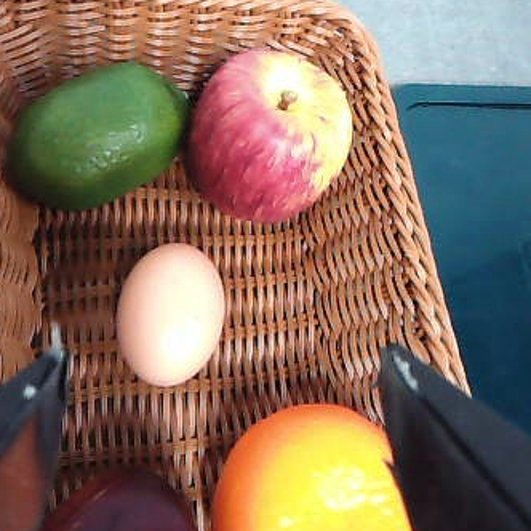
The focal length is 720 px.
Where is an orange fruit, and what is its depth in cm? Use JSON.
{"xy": [309, 503], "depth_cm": 24.9}
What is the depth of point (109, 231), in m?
0.332
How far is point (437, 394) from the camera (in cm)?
10.6
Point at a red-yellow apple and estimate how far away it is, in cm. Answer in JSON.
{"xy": [272, 122], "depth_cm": 29.4}
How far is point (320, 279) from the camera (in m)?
0.345
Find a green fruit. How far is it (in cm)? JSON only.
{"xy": [103, 131], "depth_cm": 29.0}
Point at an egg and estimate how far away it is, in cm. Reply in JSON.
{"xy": [170, 314], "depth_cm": 28.2}
